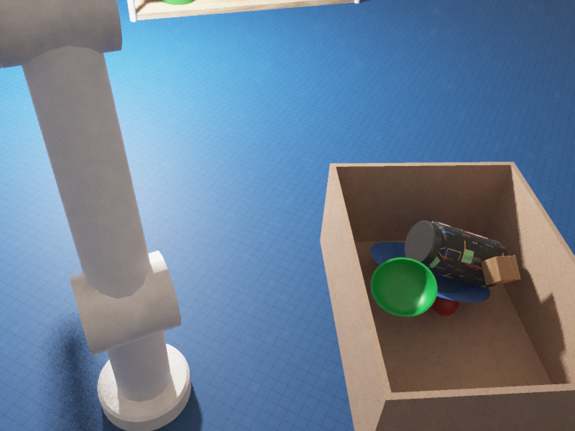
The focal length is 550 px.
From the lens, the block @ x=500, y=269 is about 76 cm away.
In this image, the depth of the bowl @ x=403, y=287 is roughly 77 cm.
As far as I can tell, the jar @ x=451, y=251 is 77 cm from the camera.
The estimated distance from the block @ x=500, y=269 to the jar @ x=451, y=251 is 7 cm.
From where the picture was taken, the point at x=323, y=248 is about 93 cm away.
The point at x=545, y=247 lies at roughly 78 cm from the camera.
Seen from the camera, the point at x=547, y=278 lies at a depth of 78 cm.
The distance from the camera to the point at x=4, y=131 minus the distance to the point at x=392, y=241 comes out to 23 cm.
